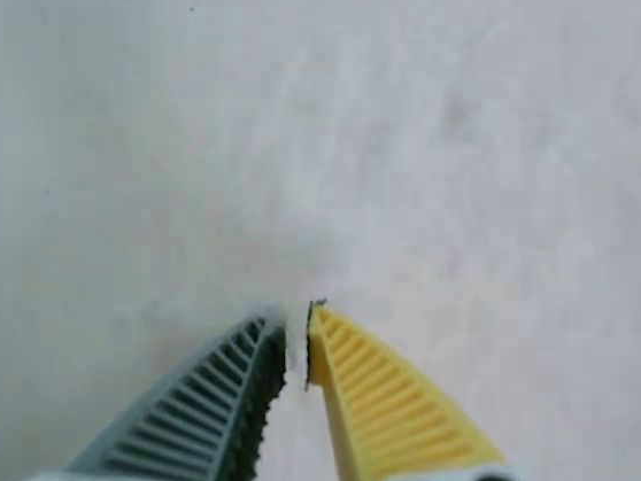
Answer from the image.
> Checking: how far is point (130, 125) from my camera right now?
The camera sees point (130, 125) at a depth of 0.167 m.
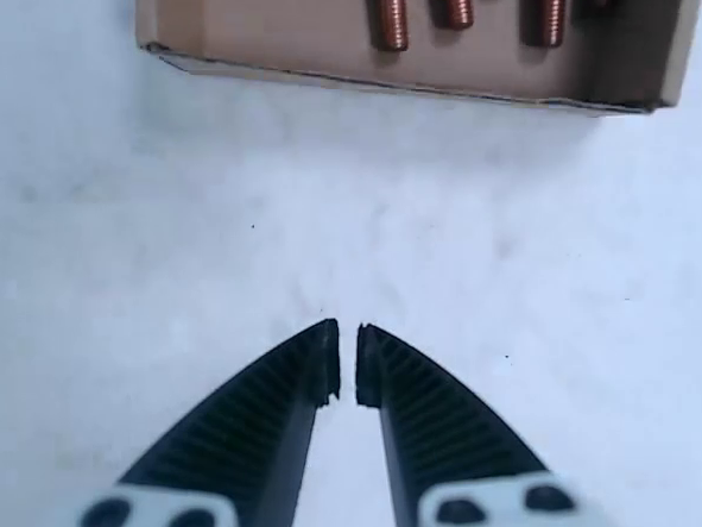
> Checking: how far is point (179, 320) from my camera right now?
The camera sees point (179, 320) at a depth of 0.210 m.
